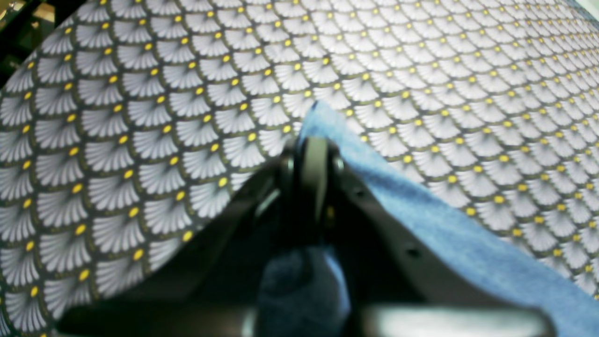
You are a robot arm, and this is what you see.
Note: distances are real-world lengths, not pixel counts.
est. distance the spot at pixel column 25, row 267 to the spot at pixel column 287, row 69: 21.7 cm.
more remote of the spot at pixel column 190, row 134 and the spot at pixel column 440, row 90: The spot at pixel column 440, row 90.
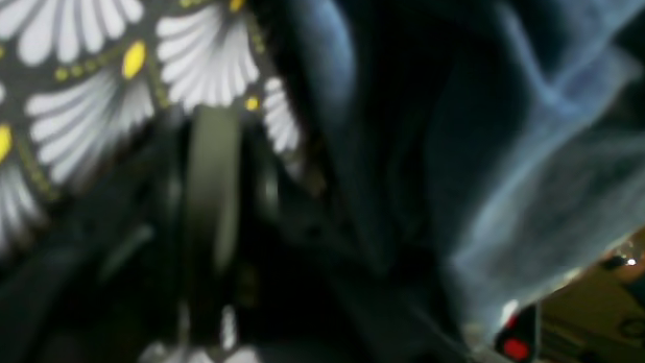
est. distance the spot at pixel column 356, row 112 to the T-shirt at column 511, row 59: 3.4 cm.
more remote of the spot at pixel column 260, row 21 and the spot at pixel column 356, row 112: The spot at pixel column 356, row 112.
